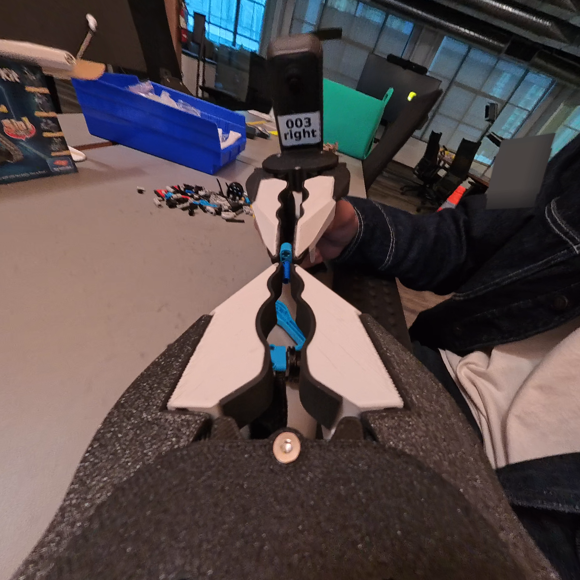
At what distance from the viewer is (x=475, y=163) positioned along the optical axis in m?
4.749

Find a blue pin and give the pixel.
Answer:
[286, 272]

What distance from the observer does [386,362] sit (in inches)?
2.98

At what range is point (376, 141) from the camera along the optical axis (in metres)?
4.020

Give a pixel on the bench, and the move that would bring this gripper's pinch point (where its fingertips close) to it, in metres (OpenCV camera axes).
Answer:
(94, 282), offset (-0.193, 0.007, 0.087)

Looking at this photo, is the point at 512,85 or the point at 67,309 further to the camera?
the point at 512,85

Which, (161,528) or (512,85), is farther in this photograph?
(512,85)

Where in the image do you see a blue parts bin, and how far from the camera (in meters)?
(150,125), 0.482 meters

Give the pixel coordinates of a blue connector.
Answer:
[285, 252]

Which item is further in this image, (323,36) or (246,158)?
(323,36)

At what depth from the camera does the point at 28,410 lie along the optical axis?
0.154 metres

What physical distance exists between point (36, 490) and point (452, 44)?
7.611 meters

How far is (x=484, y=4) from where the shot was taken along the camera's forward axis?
3.584 m

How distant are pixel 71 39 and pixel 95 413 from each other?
1.630ft

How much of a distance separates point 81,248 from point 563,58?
753.0 centimetres

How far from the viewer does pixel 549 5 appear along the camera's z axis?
10.979 ft

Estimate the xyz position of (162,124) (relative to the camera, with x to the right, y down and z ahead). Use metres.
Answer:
(-0.251, -0.324, 0.478)

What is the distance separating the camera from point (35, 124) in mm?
321

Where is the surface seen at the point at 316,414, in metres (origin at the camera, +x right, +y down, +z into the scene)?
(0.008, 0.039, 0.075)

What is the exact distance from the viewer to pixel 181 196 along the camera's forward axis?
0.410 m

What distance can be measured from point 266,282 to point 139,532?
87 millimetres
